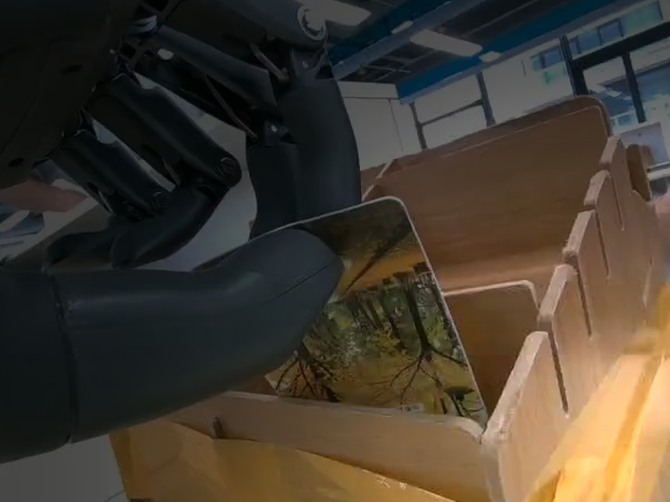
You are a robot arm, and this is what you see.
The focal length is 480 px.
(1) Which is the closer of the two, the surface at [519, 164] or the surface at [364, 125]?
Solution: the surface at [519, 164]
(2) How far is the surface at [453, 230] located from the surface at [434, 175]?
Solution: 2.6 centimeters
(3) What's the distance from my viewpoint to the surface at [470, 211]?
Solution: 21.5 centimeters
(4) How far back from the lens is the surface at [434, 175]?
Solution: 22.0 centimeters
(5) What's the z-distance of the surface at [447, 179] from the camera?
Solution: 21.7 centimeters
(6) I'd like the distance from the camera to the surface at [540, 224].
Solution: 20.0 centimeters
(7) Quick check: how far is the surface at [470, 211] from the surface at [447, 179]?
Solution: 1.8 centimeters
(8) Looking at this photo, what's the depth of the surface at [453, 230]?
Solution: 22.3 centimeters
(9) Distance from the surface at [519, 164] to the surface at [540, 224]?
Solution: 2.6 centimeters
